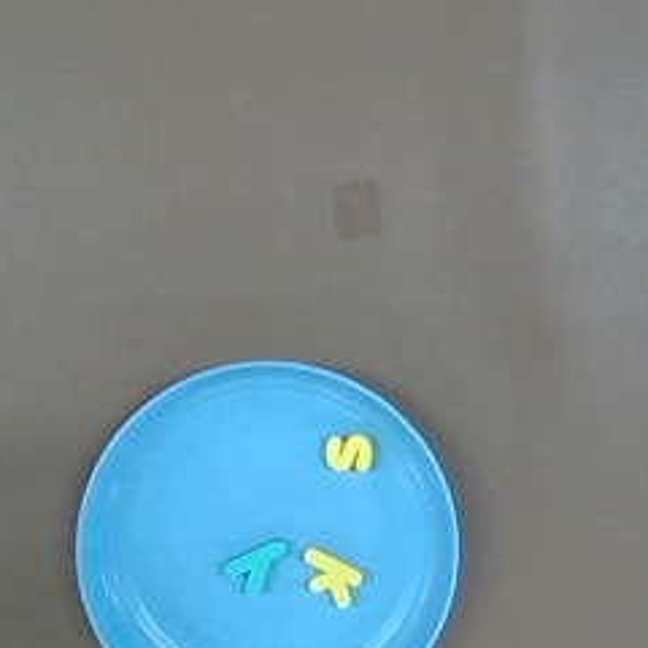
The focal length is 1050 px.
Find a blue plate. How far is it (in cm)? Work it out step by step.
Location: (179, 614)
Opposite edges: (76, 550), (460, 550)
Span in pixels = 460 - 76 = 384 px
Real span ≈ 20.0 cm
Distance from the camera = focal length · real span / span in pixels = 1050 · 20.0 / 384 = 54.7 cm
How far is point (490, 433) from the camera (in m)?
0.566
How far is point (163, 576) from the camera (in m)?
0.559
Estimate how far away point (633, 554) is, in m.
0.568
